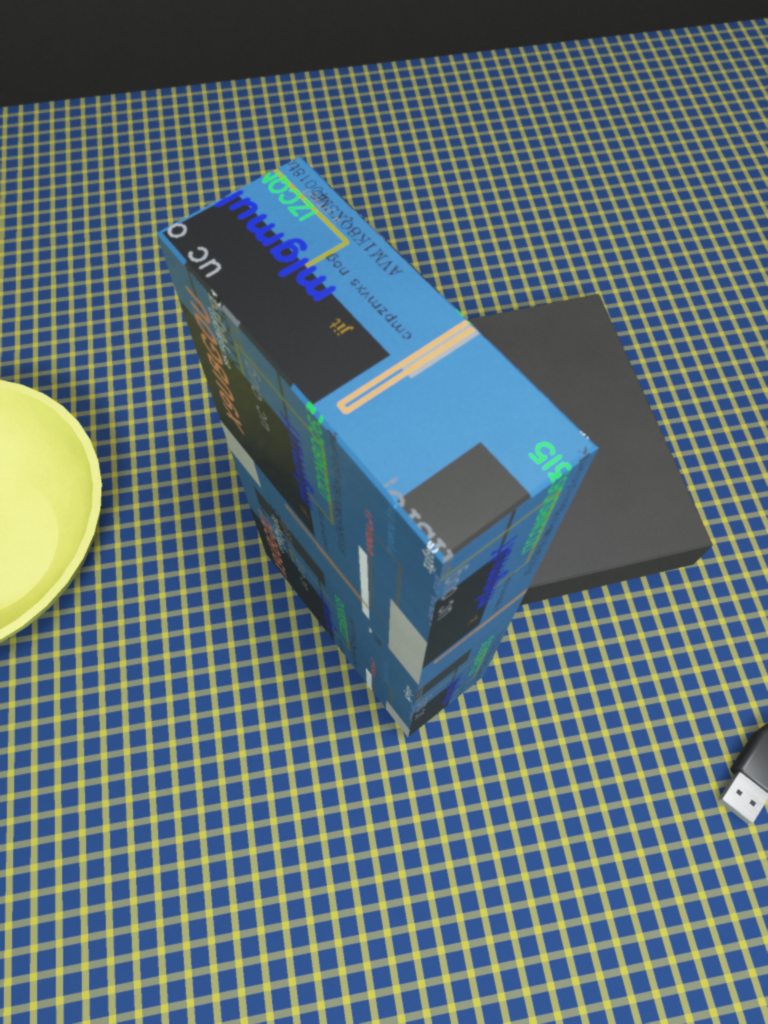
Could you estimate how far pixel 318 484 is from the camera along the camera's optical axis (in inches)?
6.77

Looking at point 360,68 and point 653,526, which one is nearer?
point 653,526

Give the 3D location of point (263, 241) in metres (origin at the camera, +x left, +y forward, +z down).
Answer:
(0.024, 0.160, -0.054)

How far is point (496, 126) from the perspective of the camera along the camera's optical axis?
0.423 meters

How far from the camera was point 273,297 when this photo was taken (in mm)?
154

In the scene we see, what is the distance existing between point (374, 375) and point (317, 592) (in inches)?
5.15

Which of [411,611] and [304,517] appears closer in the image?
[411,611]

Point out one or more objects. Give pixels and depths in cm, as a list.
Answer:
- box (372,434): 14.1 cm

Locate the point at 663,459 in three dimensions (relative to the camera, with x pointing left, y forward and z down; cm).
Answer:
(-11.0, 31.3, -2.1)

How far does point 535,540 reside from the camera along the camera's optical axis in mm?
167

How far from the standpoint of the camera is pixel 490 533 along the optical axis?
0.137m

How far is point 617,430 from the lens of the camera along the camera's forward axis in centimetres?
31.8

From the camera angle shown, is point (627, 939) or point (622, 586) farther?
point (622, 586)

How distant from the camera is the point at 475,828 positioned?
0.903 feet

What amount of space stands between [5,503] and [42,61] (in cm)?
37.3

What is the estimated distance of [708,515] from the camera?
0.327 meters

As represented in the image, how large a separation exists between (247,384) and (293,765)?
0.533ft

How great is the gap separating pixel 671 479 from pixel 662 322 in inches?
3.84
